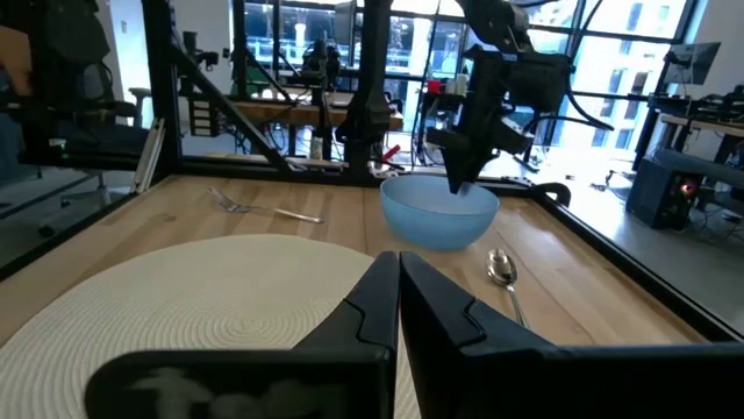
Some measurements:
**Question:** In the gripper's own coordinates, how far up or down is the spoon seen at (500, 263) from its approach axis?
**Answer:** The TCP, moving up or down in the end effector's frame to center on the spoon seen at (500, 263), needs to go 17.4 centimetres down.

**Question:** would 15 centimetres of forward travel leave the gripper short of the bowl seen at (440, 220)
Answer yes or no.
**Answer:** yes

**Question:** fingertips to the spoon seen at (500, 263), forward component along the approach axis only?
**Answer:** Still 31.9 centimetres.

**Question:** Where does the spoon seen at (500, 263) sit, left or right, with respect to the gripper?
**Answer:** Right, I think.

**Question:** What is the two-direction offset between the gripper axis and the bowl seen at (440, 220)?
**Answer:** To center the bowl seen at (440, 220) on the tool axis, the gripper moves 7.9 centimetres right and 13.1 centimetres down.

